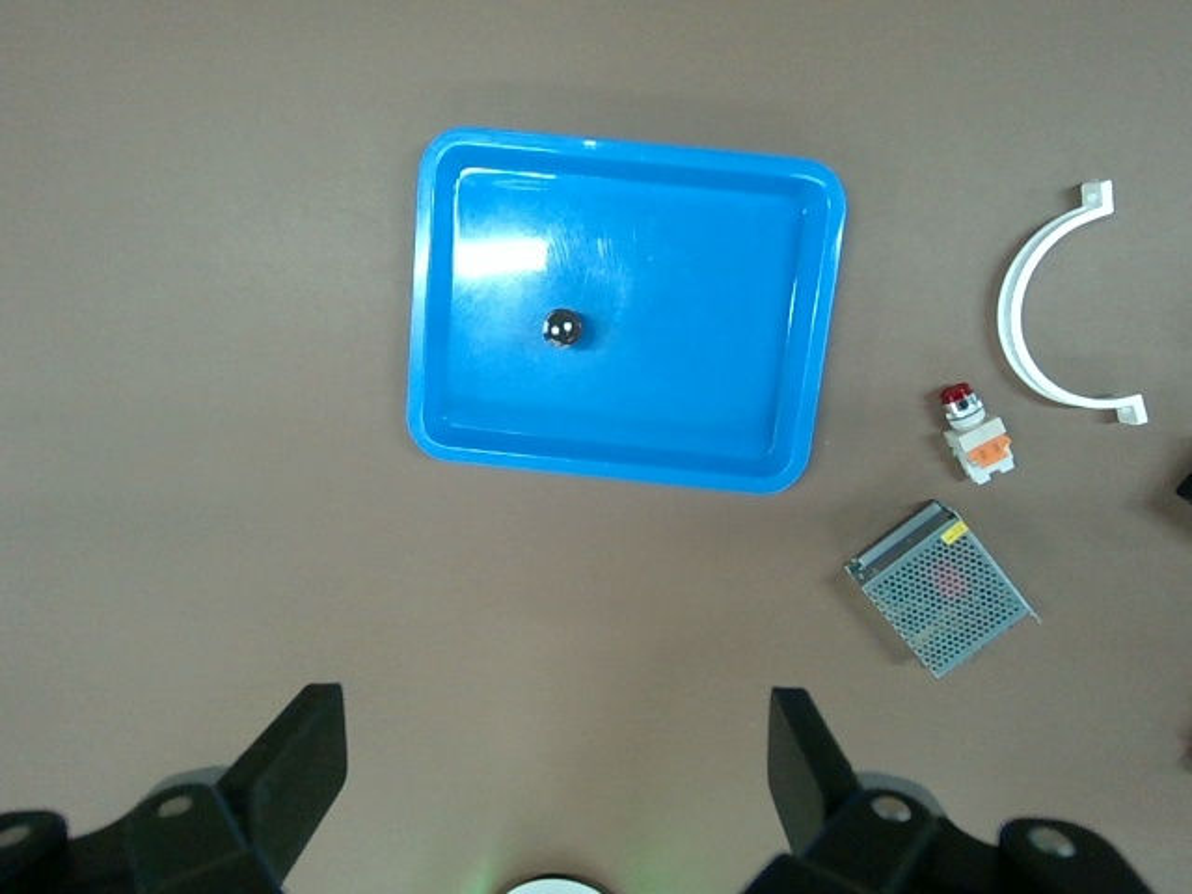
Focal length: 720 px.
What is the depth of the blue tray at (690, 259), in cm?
57.5
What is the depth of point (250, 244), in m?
0.601
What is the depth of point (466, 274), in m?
0.600
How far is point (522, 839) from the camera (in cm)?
70.4
